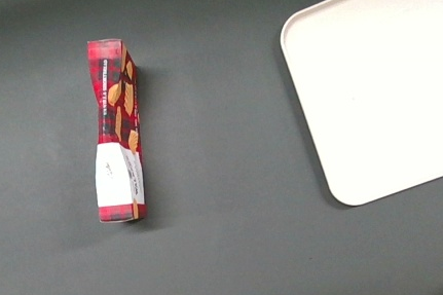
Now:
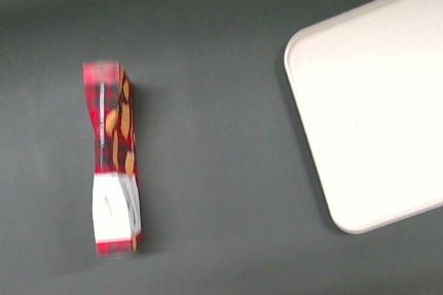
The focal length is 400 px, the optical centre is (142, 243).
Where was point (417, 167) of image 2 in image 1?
[415, 141]
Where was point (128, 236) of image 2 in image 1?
[130, 203]
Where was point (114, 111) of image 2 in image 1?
[117, 85]
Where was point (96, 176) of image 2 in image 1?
[99, 145]
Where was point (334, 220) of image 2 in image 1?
[333, 195]
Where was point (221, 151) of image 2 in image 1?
[221, 129]
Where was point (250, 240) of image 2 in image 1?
[250, 214]
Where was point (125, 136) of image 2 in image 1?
[129, 113]
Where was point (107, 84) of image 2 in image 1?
[110, 60]
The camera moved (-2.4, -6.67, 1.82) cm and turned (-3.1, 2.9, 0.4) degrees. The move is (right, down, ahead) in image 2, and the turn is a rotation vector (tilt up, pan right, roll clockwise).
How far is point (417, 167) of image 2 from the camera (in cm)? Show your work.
In image 1: (415, 141)
Lens distortion: small
Without the rotation = (415, 141) rotated by (3.1, -2.9, -0.4) degrees = (389, 120)
Parallax in y = 120 − 167 = -47 px
Pixels from centre = 120 − 243 = -123 px
Depth = (focal length × move down − pixels from centre × move ahead) / parallax = (400 × (-6.67) − (-123) × 1.82) / (-47) = (-2668 − (-223.86)) / (-47) = -2444.14 / (-47) = 52.0 cm
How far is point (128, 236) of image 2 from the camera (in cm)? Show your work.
In image 1: (130, 203)
Lens distortion: small
Without the rotation = (130, 203) rotated by (3.1, -2.9, -0.4) degrees = (109, 181)
Parallax in y = 181 − 236 = -55 px
Pixels from centre = 181 − 243 = -62 px
Depth = (focal length × move down − pixels from centre × move ahead) / parallax = (400 × (-6.67) − (-62) × 1.82) / (-55) = (-2668 − (-112.84)) / (-55) = -2555.16 / (-55) = 46.5 cm
